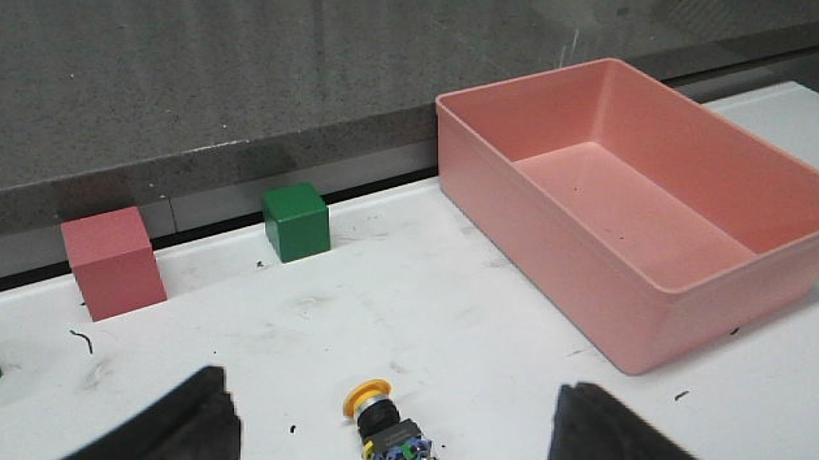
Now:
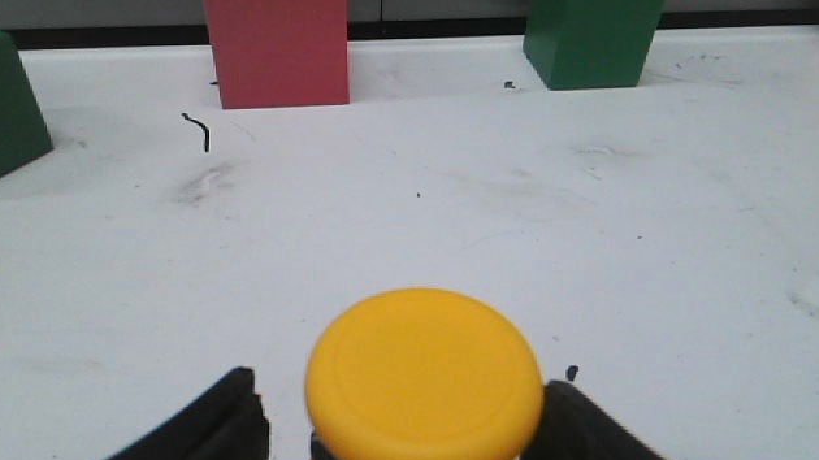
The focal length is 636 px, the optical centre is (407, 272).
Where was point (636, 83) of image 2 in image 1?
[329, 248]
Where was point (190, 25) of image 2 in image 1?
[55, 264]
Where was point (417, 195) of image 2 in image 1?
[214, 352]
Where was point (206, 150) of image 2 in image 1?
[91, 352]
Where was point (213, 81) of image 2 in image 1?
[82, 302]
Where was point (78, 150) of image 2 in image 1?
[17, 371]
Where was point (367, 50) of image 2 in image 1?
[171, 255]
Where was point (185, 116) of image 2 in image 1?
[72, 332]
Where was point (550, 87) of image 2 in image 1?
[282, 261]
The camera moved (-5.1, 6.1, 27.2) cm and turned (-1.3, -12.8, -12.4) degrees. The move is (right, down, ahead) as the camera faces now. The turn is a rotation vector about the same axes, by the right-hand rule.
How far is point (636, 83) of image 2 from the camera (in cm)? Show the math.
Same point in image 1: (329, 248)
Lens distortion: small
Corrected for the turn = (329, 248) rotated by (1.3, 12.8, 12.4) degrees = (479, 233)
Shift in x = 479 - 636 = -157 px
Pixels from centre = 479 - 407 = 72 px
Depth = (focal length × move right - pixels from centre × move ahead) / shift = (636 × (-5.1) - 72 × 27.2) / (-157) = (-3243.6 - 1958.4) / (-157) = -5202 / (-157) = 33.1 cm
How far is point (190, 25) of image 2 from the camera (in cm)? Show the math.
Same point in image 1: (55, 264)
Lens distortion: small
Corrected for the turn = (55, 264) rotated by (1.3, 12.8, 12.4) degrees = (232, 197)
Shift in y = 197 - 25 = 172 px
Pixels from centre = 197 - 272 = -75 px
Depth = (focal length × move down - pixels from centre × move ahead) / shift = (636 × 6.1 - (-75) × 27.2) / 172 = (3879.6 - (-2040)) / 172 = 5919.6 / 172 = 34.4 cm
